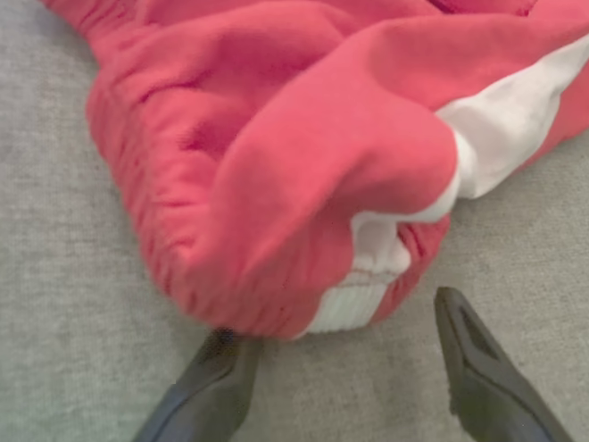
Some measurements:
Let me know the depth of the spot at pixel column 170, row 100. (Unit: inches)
3.4 inches
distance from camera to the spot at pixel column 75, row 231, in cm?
9.5 centimetres
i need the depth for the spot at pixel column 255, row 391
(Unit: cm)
8.9 centimetres
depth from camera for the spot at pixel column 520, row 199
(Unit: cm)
15.5 centimetres
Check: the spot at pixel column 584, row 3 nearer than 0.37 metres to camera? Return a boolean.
true
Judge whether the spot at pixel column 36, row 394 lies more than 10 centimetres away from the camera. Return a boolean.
false
